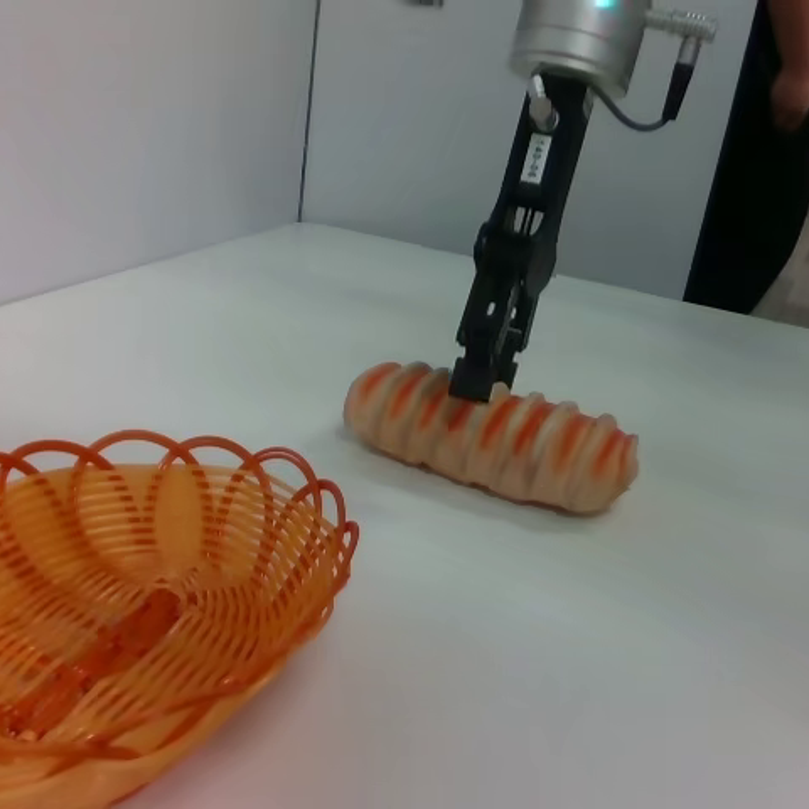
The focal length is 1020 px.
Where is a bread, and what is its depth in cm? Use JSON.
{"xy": [525, 447], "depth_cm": 46.6}
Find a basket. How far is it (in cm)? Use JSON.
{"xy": [86, 616], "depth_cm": 35.2}
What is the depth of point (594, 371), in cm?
68.7
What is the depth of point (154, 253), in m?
0.787
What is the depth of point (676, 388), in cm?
67.4
